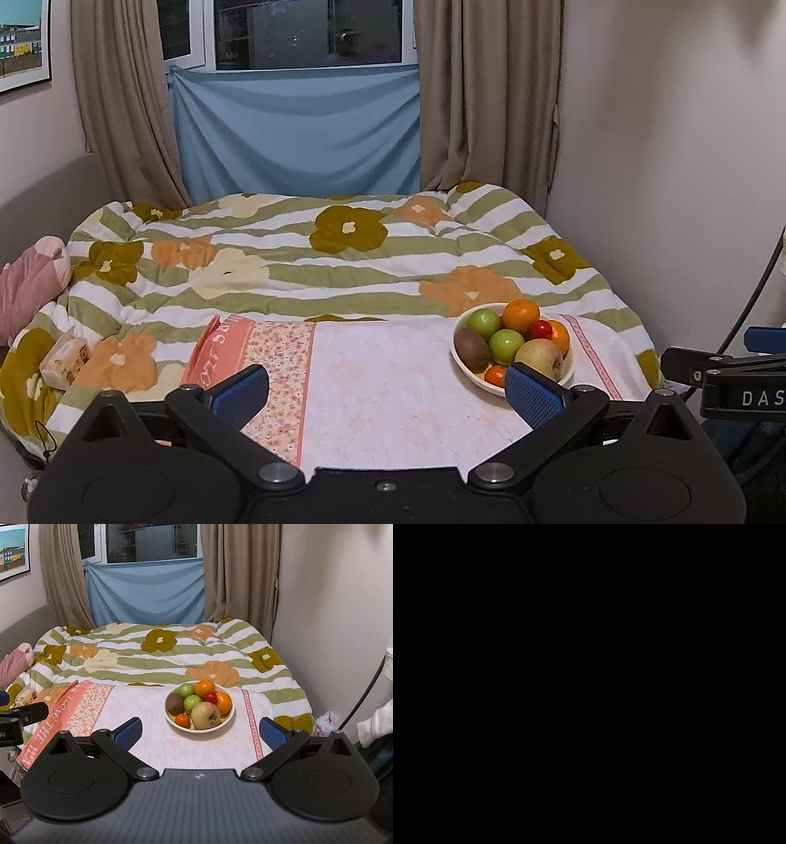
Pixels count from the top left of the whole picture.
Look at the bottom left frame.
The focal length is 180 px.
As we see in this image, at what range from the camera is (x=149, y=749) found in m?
0.417

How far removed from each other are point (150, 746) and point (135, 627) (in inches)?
43.64

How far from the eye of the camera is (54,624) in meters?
1.317

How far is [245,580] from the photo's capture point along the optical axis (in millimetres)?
1242

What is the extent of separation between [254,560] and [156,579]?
2.814ft

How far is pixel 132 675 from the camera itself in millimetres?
962

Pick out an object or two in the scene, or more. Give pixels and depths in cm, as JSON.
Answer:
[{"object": "large yellow-brown apple", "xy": [205, 715], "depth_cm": 42.3}, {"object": "brown kiwi", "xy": [175, 703], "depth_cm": 49.3}, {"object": "small tangerine", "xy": [182, 720], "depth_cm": 45.4}, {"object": "small red fruit", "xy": [211, 696], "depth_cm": 47.0}, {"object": "blue sheet", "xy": [147, 593], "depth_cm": 151.1}, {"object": "flowered quilt", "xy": [160, 652], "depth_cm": 109.9}]

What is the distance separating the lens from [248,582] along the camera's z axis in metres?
1.296

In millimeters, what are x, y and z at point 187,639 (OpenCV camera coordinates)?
(-71, -233, 1137)

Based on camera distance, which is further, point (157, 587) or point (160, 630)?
point (157, 587)

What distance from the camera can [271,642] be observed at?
160.4 cm

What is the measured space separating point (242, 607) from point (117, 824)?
5.009 feet

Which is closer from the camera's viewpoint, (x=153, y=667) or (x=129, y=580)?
(x=153, y=667)

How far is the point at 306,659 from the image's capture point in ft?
3.480

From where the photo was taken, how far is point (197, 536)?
1.264 meters

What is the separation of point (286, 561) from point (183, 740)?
142.6cm

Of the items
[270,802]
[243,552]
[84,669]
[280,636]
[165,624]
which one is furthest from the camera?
[165,624]

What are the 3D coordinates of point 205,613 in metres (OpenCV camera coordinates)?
(0.062, -0.547, 1.514)
